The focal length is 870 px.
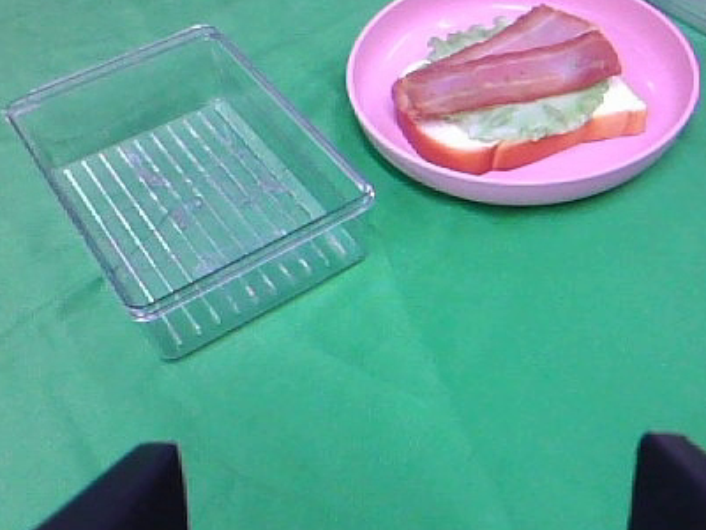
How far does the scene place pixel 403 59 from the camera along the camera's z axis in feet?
1.866

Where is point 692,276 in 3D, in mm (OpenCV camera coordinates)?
(178, 6, 448)

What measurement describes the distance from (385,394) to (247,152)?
0.637 feet

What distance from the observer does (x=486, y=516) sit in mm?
373

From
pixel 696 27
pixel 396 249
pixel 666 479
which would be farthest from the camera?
pixel 696 27

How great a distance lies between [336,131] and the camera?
54.4 cm

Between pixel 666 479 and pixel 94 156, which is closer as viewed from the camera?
pixel 666 479

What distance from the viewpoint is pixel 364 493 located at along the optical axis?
384 millimetres

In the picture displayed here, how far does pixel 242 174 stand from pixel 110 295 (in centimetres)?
10.8

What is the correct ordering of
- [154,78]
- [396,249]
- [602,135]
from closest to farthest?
[396,249] < [602,135] < [154,78]

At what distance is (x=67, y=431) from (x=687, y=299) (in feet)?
1.021

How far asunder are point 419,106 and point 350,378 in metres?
0.176

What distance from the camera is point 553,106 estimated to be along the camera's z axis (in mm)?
501

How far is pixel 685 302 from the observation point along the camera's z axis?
17.22 inches

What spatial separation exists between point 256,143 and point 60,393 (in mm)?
191

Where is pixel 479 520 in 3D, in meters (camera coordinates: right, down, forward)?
(0.054, 0.110, 0.372)

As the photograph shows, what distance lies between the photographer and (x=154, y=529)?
4.18 inches

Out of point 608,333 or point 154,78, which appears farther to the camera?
point 154,78

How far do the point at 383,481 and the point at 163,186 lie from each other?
0.770ft

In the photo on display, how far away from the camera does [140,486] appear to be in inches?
4.04

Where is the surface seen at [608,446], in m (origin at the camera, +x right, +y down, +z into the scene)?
(0.116, 0.082, 0.389)

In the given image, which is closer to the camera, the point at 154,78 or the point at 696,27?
the point at 154,78

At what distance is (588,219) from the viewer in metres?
0.479
